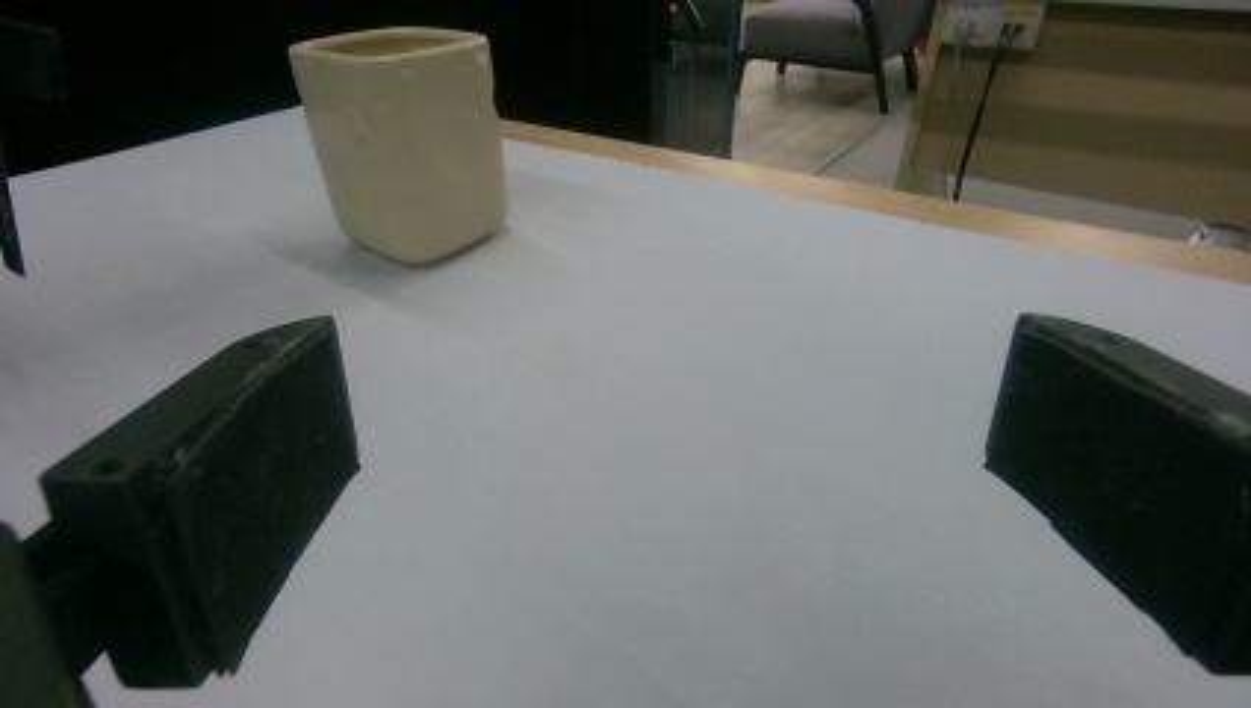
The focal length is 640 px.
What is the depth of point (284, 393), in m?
0.073
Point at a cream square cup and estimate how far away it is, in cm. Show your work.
Position in the image: (402, 140)
Opposite edges: (320, 159), (501, 131)
Size in the image = sqrt((501 - 320)^2 + (159 - 131)^2) = 183 px
True size ≈ 9.6 cm
Distance = focal length * true size / size in the image = 640 * 9.6 / 183 = 33.6 cm
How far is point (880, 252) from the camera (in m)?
0.361
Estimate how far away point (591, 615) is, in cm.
18.1
